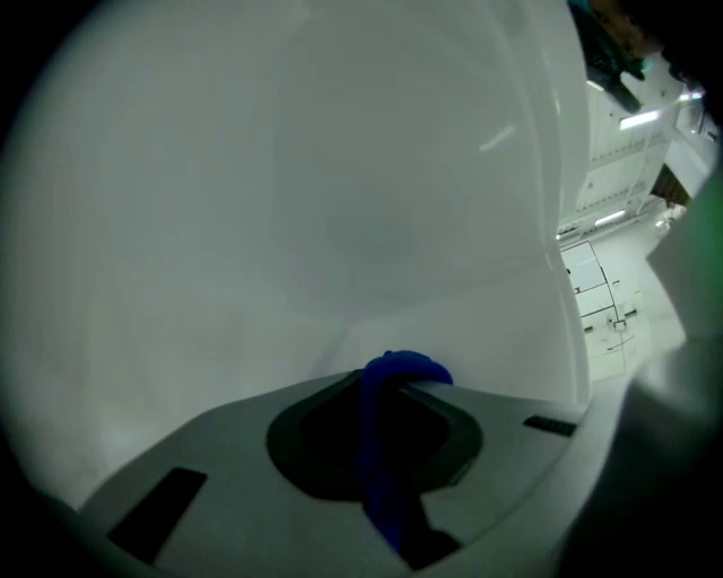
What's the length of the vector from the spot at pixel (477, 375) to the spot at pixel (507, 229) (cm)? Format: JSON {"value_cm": 13.2}
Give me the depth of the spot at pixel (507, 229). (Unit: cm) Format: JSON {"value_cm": 12.4}
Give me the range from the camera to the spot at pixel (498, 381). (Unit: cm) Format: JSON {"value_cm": 10.4}
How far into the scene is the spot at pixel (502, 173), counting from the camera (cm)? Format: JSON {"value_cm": 12.3}
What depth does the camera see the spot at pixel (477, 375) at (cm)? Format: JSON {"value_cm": 11.6}
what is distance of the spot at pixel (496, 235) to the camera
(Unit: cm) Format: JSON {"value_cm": 13.0}
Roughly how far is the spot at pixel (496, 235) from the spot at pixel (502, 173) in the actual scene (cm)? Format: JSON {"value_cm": 6.9}
